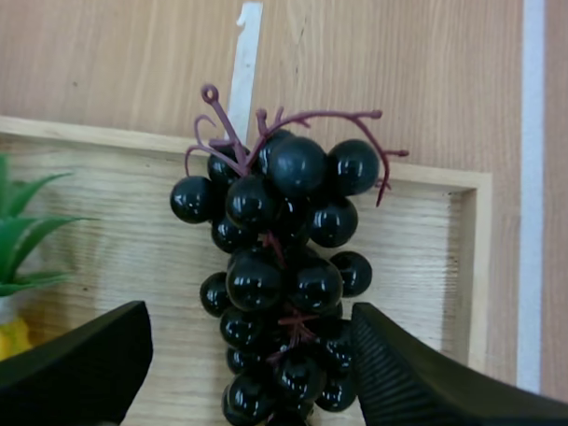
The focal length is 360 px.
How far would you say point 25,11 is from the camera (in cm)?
21.2

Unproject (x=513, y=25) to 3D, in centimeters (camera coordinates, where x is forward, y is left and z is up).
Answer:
(20.2, -13.0, 10.6)

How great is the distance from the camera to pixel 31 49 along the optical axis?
20.9 centimetres

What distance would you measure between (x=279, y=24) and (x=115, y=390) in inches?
7.65

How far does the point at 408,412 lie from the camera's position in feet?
0.233

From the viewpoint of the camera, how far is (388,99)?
0.199 m

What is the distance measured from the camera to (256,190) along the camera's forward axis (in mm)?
128

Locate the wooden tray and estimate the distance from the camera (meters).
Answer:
(415, 273), 0.179 meters

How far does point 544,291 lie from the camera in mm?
183

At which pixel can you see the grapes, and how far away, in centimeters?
[279, 273], 12.4 centimeters

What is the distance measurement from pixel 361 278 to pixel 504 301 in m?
0.088

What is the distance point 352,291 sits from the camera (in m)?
0.155

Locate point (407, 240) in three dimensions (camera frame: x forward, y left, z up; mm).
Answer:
(181, -62, -14)

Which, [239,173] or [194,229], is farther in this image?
[194,229]

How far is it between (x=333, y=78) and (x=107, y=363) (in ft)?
0.568

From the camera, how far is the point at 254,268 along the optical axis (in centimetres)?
12.2

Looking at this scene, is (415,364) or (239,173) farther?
(239,173)

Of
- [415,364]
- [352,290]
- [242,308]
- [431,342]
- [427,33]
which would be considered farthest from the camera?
[427,33]
